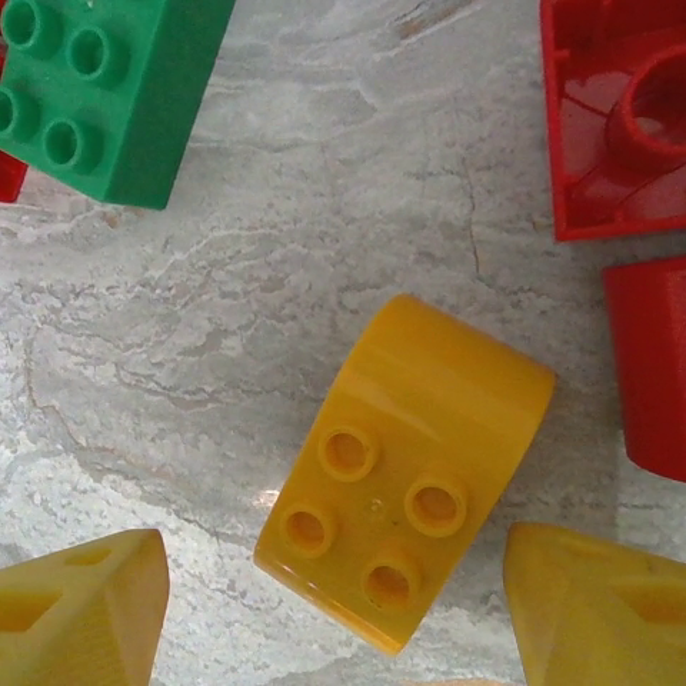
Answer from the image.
Along the tool's up/down axis, how far is the studded green brick at (95,100) from the gripper's pointing line?
The vertical component of the studded green brick at (95,100)'s offset from the gripper axis, in the wrist image, is 7 centimeters up.
How much further along its pointing direction must the tool tip go to reach the level of the studded green brick at (95,100)?
The gripper's remaining advance to be level with the studded green brick at (95,100) is 4 centimeters.
I need to center on the studded green brick at (95,100). Shift left or right?
With respect to the fingers, the studded green brick at (95,100) is located on the left.
